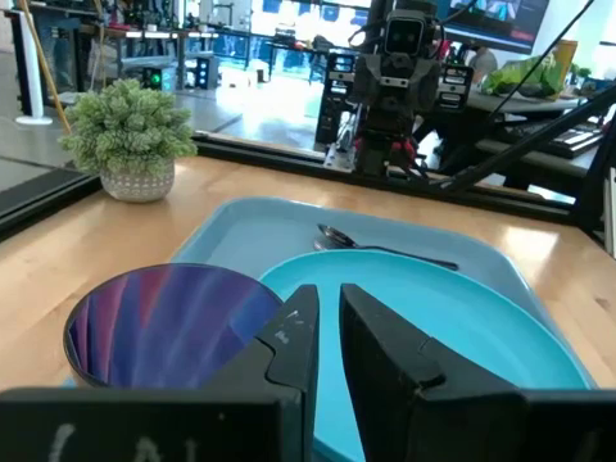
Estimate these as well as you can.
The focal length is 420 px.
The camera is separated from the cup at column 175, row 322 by 195 mm.
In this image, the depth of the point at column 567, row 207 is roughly 738 mm.
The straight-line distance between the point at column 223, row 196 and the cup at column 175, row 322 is 405 mm.
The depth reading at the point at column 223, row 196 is 586 mm.
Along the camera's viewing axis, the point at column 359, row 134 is 716 mm out.
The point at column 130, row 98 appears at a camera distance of 469 mm.
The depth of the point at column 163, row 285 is 193 mm.
